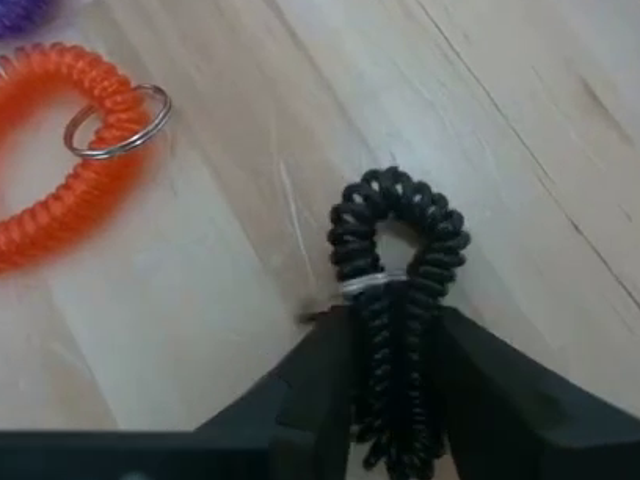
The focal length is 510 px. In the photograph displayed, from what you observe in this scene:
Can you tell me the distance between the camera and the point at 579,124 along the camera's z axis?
0.112 m

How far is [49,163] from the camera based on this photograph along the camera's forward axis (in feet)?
0.387

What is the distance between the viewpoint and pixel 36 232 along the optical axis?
0.364 ft

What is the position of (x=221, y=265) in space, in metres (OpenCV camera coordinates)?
(-0.021, 0.006, 0.112)

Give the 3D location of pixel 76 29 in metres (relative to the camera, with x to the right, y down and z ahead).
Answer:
(-0.058, -0.050, 0.123)

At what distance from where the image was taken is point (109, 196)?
0.375 feet

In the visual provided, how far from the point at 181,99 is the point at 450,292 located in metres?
0.075

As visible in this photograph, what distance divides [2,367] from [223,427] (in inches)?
3.08

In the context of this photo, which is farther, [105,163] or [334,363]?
[105,163]

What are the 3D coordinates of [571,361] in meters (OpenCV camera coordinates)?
(0.054, 0.026, 0.105)

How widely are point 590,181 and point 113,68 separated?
109 millimetres

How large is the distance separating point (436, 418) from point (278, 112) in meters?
0.074

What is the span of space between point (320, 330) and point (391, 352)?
17 millimetres

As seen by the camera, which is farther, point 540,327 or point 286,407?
point 540,327

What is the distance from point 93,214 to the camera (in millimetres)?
114

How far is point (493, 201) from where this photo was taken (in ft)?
0.364

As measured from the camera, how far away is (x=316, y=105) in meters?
0.117

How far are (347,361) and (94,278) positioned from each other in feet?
0.209

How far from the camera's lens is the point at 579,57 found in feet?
0.376

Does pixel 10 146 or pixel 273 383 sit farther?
pixel 10 146

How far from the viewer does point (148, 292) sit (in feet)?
0.369
